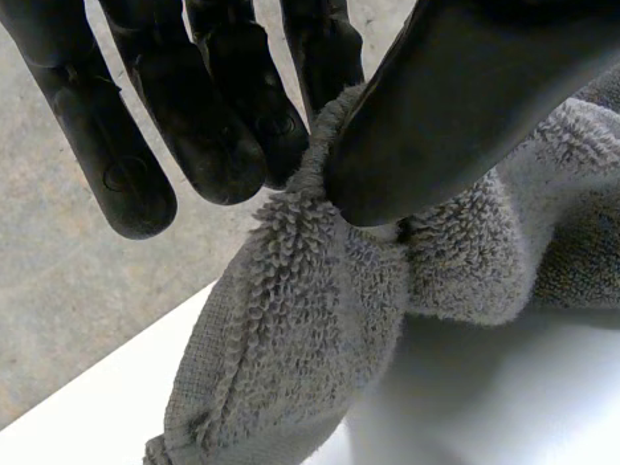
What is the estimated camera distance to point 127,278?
59.9 cm

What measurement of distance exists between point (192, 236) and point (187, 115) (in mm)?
513

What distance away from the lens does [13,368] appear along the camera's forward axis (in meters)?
0.563

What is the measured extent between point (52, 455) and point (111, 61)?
0.408 meters

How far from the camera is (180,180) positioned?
609mm

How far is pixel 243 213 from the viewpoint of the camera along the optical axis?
641 mm

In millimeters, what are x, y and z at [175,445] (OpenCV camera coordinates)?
(-33, 53, 127)

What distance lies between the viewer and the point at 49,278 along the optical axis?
1.868ft

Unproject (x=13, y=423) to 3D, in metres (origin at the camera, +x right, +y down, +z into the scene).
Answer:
(-0.328, 0.211, 0.562)

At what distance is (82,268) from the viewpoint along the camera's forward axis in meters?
0.581

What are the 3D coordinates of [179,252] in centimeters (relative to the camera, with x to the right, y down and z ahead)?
(-15.6, 2.4, 61.7)

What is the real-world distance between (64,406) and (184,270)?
193mm

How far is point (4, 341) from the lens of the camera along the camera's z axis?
21.97 inches

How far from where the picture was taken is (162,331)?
22.65 inches

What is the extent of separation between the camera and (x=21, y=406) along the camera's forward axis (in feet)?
1.865
